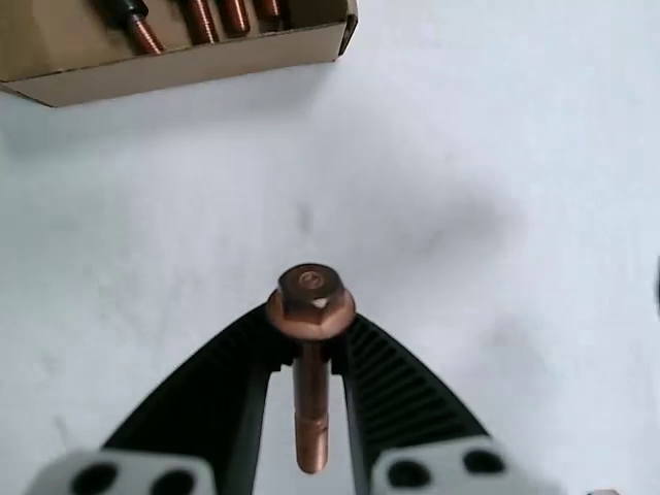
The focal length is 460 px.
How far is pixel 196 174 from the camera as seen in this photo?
248 mm

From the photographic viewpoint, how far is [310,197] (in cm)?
25.3

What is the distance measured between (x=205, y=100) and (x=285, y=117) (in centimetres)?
4.2

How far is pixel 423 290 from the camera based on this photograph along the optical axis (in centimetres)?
26.3

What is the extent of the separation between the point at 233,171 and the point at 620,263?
8.85 inches

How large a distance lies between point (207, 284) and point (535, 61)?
215 millimetres

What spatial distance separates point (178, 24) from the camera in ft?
0.79

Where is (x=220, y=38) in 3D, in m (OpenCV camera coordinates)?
(-0.055, -0.106, 0.238)

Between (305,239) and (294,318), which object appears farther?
(305,239)

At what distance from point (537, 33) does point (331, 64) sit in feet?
0.37

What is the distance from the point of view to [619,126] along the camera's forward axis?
0.26 m

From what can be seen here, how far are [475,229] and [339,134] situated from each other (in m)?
0.09

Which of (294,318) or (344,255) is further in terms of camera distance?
(344,255)

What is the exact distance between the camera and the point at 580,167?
26.1cm

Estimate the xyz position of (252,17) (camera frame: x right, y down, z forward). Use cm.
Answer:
(-3.9, -11.8, 23.9)

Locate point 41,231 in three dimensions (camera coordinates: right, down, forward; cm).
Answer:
(-15.0, -0.8, 24.4)

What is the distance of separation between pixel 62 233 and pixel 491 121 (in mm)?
237

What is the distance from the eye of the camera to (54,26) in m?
0.22

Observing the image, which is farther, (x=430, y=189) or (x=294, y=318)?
(x=430, y=189)

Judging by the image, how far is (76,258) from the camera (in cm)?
24.7

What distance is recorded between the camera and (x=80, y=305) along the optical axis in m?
0.25
